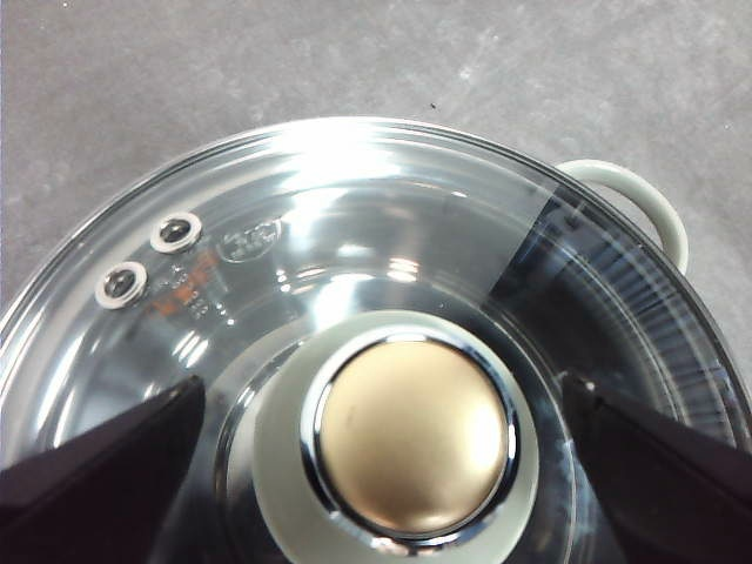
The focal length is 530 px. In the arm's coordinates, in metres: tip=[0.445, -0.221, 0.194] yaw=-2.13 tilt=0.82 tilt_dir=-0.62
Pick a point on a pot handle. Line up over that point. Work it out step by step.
Pot handle: at (615, 176)
Spot straight below the gripper: (384, 390)
Gap right in the picture ≈ 0.102 m
Gap up in the picture ≈ 0.106 m
Picture right, in the arm's axes = (cos(yaw), sin(yaw)) = (cos(-2.13), sin(-2.13)) = (-0.531, -0.848)
Picture up, in the arm's axes = (-sin(yaw), cos(yaw)) = (0.848, -0.531)
Move = gap right × picture right + gap up × picture up = 0.102 × (-0.531, -0.848) + 0.106 × (0.848, -0.531) = (0.036, -0.143) m
New position = tip + move = (0.445, -0.221) + (0.036, -0.143) = (0.481, -0.364) m
Distance to move = √(0.036² + (-0.143)²) = 0.147 m
Lined up already (within 0.02 m)? 0.147 ≥ 0.02, so no
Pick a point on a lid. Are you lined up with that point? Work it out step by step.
Lid: at (290, 229)
Spot straight below the gripper: (384, 390)
Gap right in the picture ≈ -0.033 m
Gap up in the picture ≈ 0.076 m
Picture right, in the arm's axes = (cos(yaw), sin(yaw)) = (cos(-2.13), sin(-2.13)) = (-0.531, -0.848)
Picture up, in the arm's axes = (-sin(yaw), cos(yaw)) = (0.848, -0.531)
Move = gap right × picture right + gap up × picture up = -0.033 × (-0.531, -0.848) + 0.076 × (0.848, -0.531) = (0.082, -0.012) m
New position = tip + move = (0.445, -0.221) + (0.082, -0.012) = (0.527, -0.233) m
Distance to move = √(0.082² + (-0.012)²) = 0.083 m
Lined up (within 0.02 m)? 0.083 ≥ 0.02, so no
